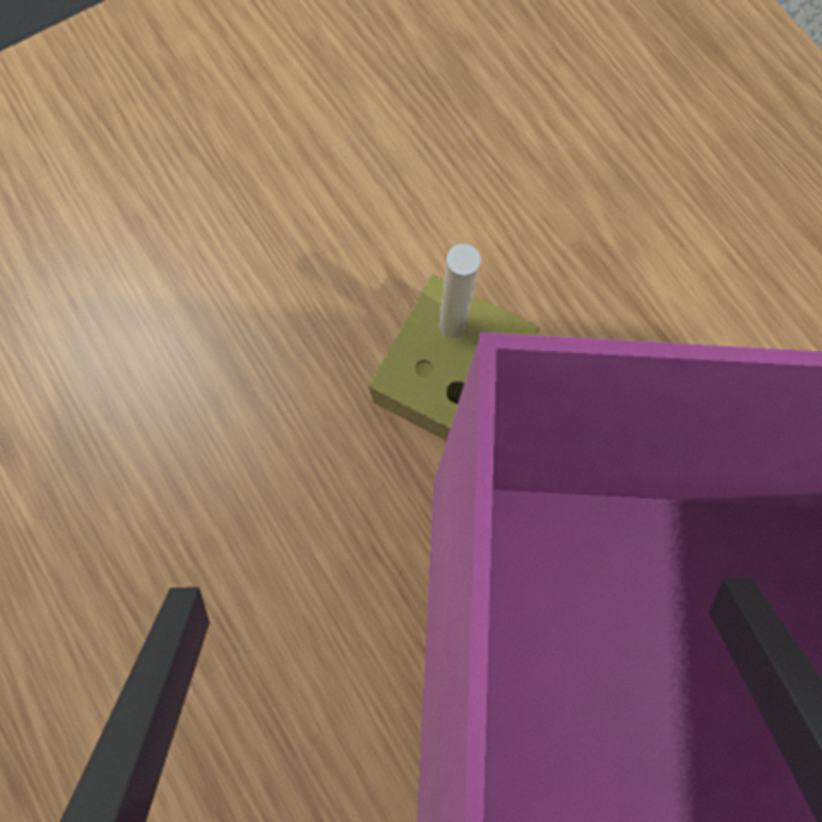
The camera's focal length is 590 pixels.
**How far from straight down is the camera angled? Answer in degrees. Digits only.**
13

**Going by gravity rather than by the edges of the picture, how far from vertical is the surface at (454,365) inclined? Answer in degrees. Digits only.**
90

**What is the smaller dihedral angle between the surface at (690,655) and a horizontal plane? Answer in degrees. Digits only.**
0

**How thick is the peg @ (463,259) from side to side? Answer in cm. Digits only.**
1

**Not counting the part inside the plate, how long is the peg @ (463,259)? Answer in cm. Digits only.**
6

